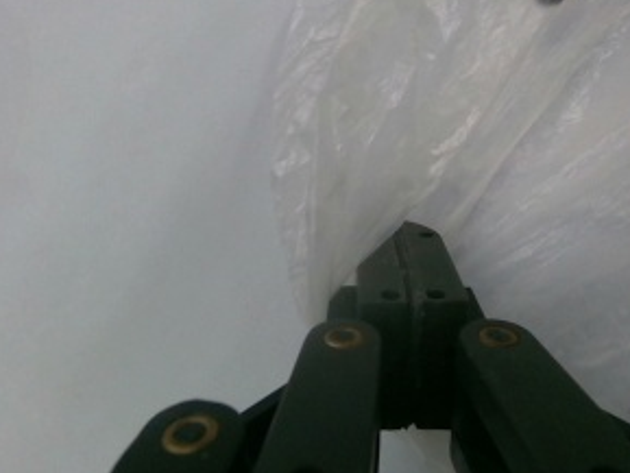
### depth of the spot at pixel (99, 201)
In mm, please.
144 millimetres

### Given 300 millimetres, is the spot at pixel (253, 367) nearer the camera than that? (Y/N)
Y

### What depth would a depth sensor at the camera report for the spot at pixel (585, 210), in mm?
116 millimetres

